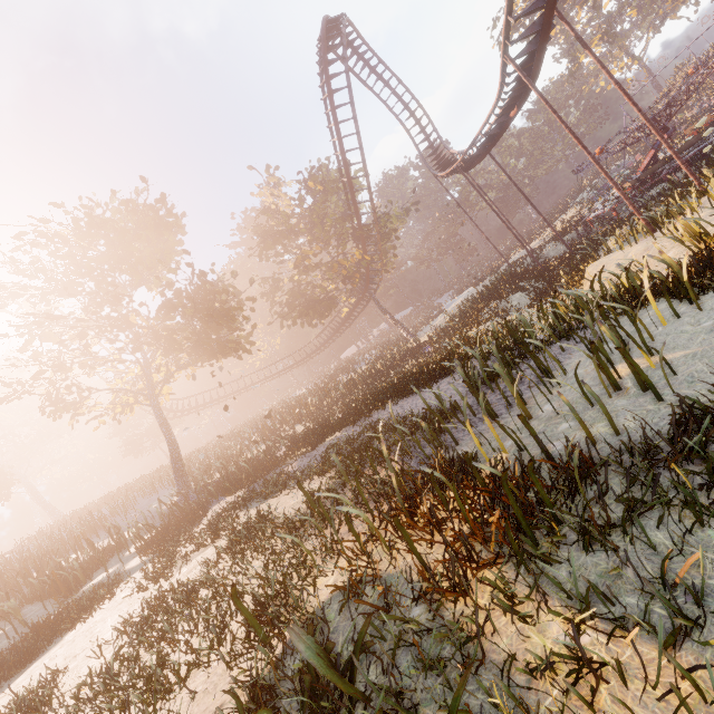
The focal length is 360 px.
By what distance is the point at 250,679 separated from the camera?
11.5 feet

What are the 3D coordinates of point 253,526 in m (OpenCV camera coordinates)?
(-2.51, 4.11, 8.67)

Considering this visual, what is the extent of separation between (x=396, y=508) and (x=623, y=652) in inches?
129

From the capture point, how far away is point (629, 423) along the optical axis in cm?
413

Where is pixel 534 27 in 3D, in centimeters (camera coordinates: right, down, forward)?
(659, -1221, 1322)

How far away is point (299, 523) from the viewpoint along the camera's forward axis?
700 centimetres

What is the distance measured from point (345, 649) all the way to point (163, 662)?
134 inches

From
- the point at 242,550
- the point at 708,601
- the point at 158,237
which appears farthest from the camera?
the point at 158,237

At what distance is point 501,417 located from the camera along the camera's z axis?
21.0 feet

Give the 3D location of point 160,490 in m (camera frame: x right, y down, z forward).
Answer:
(-13.69, 9.27, 24.81)

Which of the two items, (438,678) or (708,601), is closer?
(708,601)

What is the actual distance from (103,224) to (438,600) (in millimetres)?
19699

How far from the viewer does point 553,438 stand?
475 cm

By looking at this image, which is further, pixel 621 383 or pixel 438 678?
pixel 621 383

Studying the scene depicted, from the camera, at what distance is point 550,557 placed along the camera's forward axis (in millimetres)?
2914

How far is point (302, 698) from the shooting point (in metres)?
2.89

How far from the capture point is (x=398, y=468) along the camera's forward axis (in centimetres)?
711

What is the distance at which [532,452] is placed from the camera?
4.76 meters

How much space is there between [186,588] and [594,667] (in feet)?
25.3

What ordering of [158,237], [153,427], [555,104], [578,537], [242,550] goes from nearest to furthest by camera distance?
[578,537], [242,550], [158,237], [153,427], [555,104]

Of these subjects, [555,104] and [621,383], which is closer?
[621,383]

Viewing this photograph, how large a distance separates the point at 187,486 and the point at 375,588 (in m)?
15.3

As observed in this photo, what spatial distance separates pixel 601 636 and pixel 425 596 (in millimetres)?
1568
